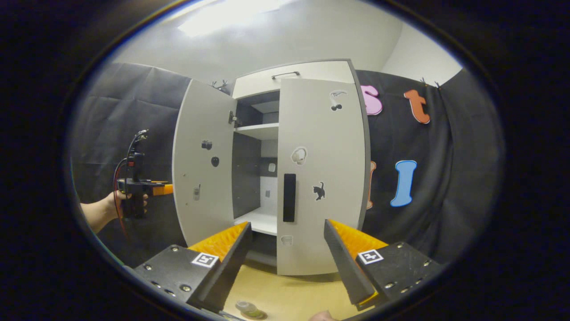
Estimate the camera's range to the spot at pixel (x=274, y=116). Answer: About 768 mm
Tell me if the spot at pixel (x=370, y=109) is nearer to the camera than 1000 mm. Answer: Yes
Report the depth value at the tall two-door cabinet near (x=294, y=76). Answer: About 462 mm
i need the depth for the black bar handle near (x=289, y=197) Answer: About 334 mm
